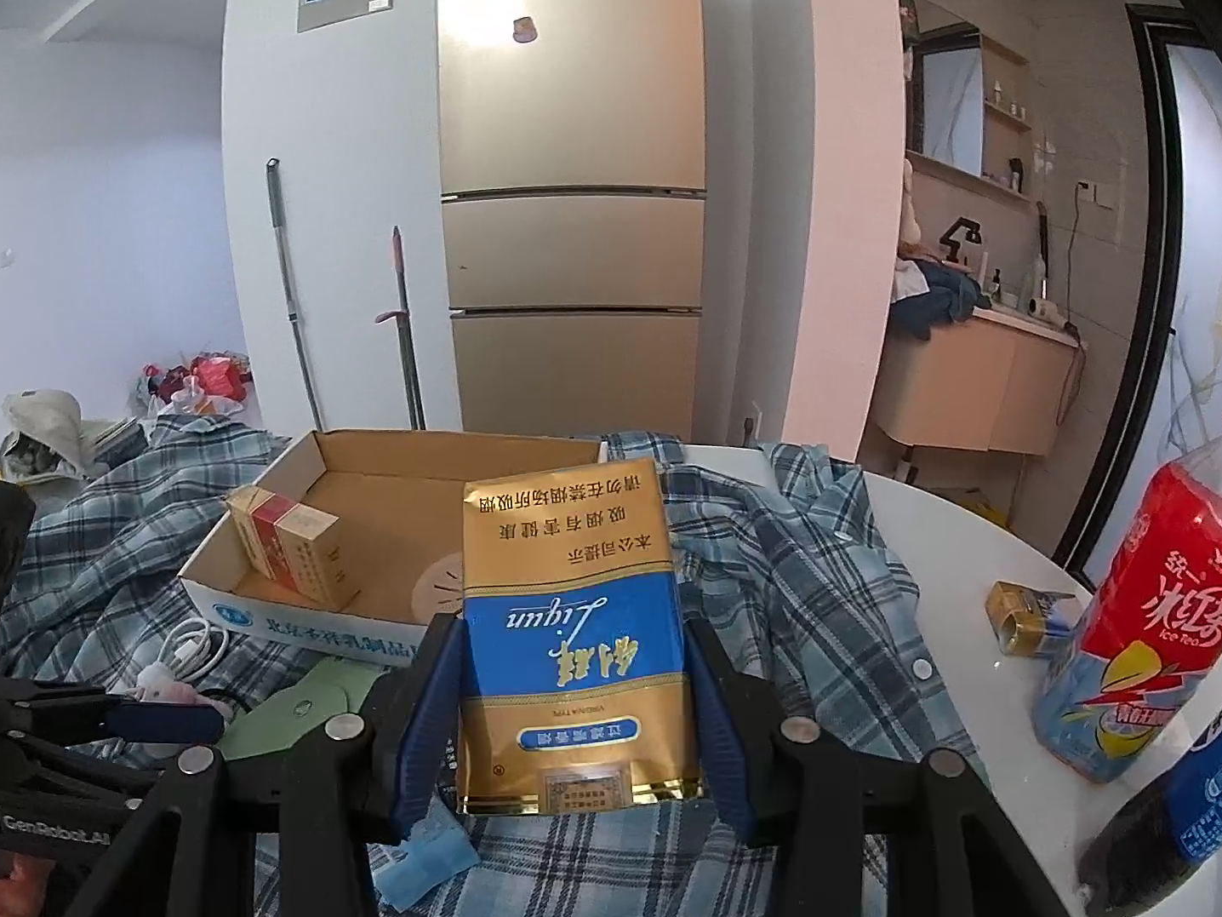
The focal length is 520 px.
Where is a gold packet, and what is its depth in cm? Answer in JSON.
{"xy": [573, 633], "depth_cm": 11.2}
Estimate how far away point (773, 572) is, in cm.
26.1
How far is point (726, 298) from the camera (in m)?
1.476
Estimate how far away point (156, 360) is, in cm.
229.6
